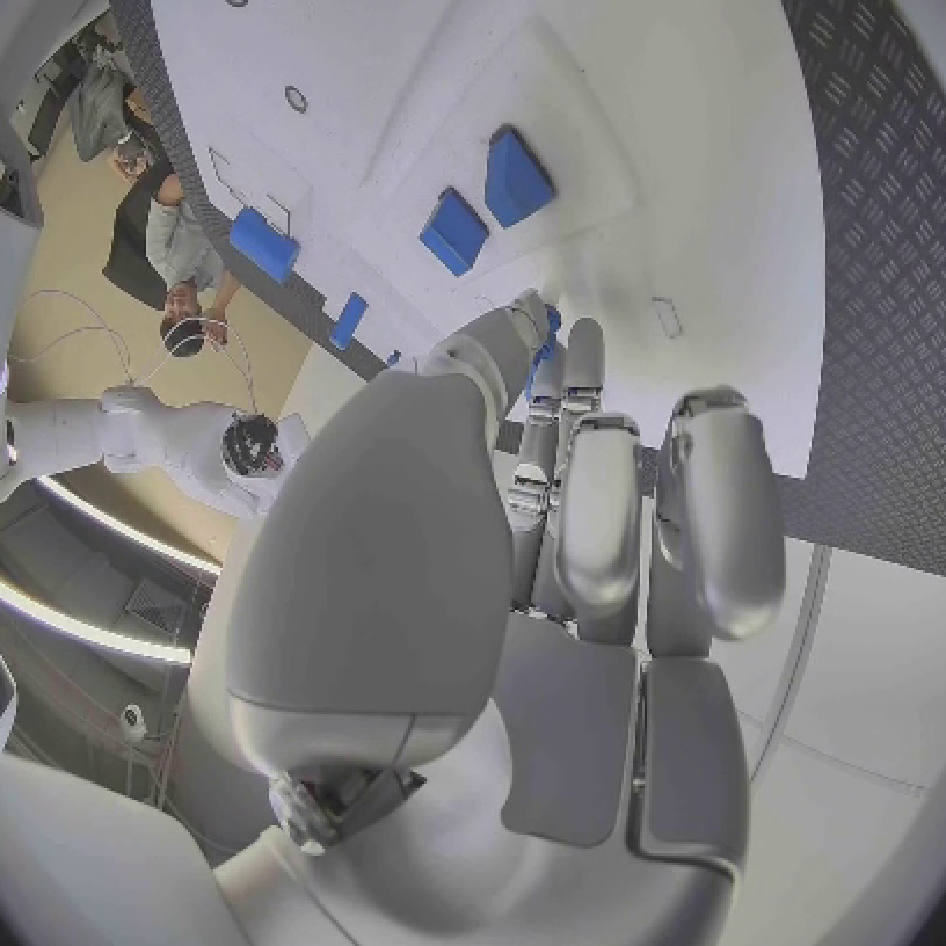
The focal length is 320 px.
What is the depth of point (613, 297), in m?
0.119
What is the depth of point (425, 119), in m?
0.090
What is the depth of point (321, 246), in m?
0.215
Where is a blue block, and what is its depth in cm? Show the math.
Location: (518, 184)
Opposite edges: (489, 151), (532, 212)
Span in the image = sqrt((532 - 489)^2 + (212 - 151)^2) = 75 px
Actual span: about 2.0 cm
Distance from the camera = focal length * actual span / span in the image = 320 * 2.0 / 75 = 8.5 cm
